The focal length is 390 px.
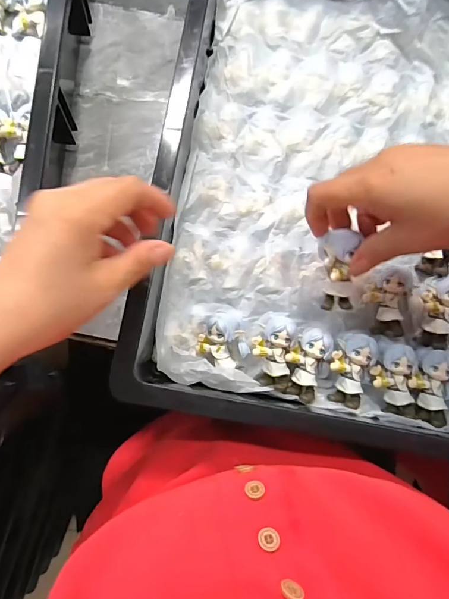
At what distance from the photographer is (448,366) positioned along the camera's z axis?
0.331 meters

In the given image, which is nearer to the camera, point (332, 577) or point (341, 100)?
point (332, 577)

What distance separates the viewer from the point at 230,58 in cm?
38.8

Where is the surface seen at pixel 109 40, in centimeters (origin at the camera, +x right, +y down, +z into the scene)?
(-12.4, -26.8, 40.9)

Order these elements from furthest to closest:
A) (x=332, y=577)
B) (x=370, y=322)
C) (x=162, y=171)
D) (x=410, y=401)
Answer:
(x=370, y=322)
(x=410, y=401)
(x=162, y=171)
(x=332, y=577)

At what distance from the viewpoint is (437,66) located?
0.406 m

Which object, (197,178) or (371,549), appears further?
(197,178)

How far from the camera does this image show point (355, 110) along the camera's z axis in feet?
1.295

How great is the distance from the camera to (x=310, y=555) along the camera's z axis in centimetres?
19.2

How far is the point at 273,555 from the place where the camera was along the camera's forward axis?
194mm

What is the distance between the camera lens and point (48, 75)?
300mm

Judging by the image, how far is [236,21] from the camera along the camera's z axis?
395mm

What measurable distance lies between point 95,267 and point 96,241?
0.043ft

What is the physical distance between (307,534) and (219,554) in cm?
4.6

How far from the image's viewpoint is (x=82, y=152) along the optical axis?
0.382 m

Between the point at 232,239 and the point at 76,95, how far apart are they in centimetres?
22.0

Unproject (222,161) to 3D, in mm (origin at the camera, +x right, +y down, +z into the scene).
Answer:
(-5, -126, 367)

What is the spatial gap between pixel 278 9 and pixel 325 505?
436mm

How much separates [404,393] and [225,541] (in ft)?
0.667

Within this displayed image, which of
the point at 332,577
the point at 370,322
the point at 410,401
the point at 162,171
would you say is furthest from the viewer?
the point at 370,322

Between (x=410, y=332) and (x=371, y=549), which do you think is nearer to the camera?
(x=371, y=549)

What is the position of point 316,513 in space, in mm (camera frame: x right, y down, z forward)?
(47, 114, 206)

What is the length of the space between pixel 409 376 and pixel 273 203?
0.626 feet
